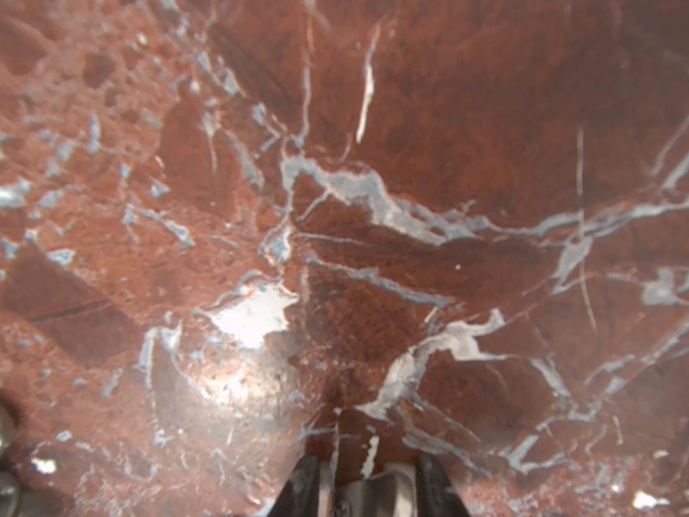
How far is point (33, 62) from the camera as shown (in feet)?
0.249

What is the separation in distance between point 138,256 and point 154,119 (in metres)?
0.029

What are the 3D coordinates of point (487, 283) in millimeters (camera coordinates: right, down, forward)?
(34, 6, 79)

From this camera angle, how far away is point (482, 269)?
7.8cm

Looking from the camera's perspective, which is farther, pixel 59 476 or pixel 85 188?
pixel 59 476

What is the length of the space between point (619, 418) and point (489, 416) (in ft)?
0.112

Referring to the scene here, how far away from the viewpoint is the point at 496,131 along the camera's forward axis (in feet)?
0.233

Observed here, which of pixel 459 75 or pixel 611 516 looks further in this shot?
pixel 611 516

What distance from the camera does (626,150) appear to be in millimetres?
70

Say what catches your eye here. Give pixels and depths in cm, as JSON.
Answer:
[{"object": "silver wing nut", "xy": [363, 516], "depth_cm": 8.4}]

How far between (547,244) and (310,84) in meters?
0.061

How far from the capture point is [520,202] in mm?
74

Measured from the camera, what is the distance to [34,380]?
95 mm

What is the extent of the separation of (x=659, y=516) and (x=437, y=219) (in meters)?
0.105

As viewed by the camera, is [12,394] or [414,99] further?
[12,394]

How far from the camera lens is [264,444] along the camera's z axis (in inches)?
3.70

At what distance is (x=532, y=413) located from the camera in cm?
8.5

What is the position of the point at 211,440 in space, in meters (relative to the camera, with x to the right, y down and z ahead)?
(-0.036, 0.047, 0.095)
